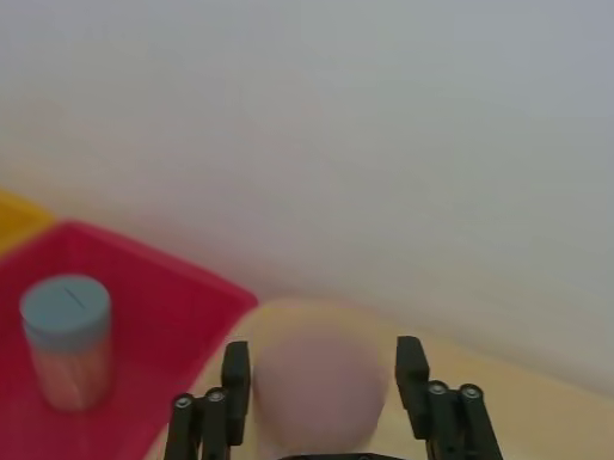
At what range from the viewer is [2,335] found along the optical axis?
0.330 m

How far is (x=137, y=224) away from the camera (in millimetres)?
423

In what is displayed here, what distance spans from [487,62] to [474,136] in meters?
0.044

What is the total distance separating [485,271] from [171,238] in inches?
10.32

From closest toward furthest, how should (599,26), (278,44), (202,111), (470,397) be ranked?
(470,397) < (599,26) < (278,44) < (202,111)

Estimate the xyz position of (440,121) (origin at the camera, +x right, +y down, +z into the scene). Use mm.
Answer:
(84, -69, 303)

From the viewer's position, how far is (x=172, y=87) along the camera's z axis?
35.1cm

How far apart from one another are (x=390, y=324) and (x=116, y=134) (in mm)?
266

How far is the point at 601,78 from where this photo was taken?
266 mm

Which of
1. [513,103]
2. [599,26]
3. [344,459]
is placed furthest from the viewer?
[513,103]

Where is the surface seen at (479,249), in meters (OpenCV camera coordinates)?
(0.121, 0.014, 0.333)

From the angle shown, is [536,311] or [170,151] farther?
[170,151]

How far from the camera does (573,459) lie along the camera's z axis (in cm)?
34.1

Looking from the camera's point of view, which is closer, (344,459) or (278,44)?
(344,459)

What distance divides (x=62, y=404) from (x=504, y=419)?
31.1 centimetres

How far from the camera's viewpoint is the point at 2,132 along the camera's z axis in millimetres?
427

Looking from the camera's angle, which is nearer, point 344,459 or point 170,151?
point 344,459

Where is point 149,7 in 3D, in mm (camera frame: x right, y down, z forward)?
(-109, -154, 329)

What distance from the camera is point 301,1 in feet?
0.972

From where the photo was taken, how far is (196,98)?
1.145 feet

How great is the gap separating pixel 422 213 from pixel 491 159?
0.191 ft

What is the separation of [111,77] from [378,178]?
0.218 metres

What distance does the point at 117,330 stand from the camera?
1.251ft
